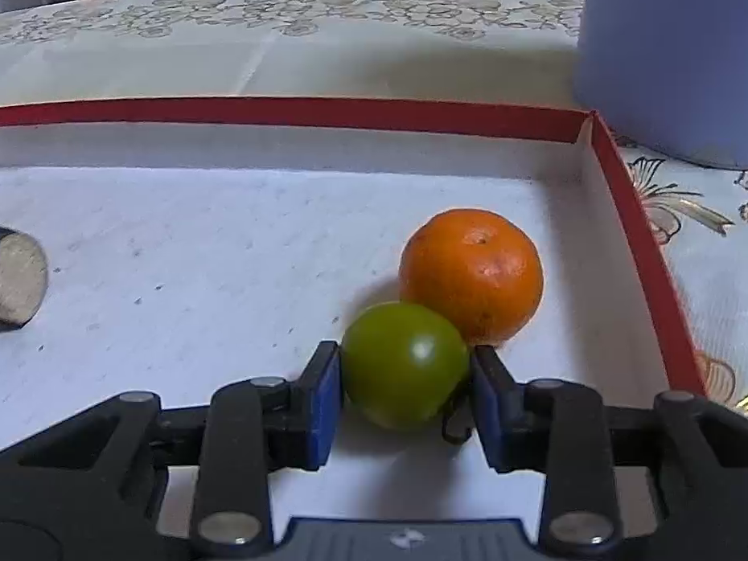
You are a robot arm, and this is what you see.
Which horizontal direction does the green fruit @ (x=402, y=355) take toward the blue kettle in this image, right or left?
Answer:
right
In terms of width, is the green fruit @ (x=402, y=355) smaller than 5 cm? Reply YES or NO.
Answer:
YES
From where the camera sits, is the green fruit @ (x=402, y=355) farther or closer than the blue kettle?
Answer:
closer
which way does the green fruit @ (x=402, y=355) move in the image to get to the blue kettle, up or down?
Answer:
up
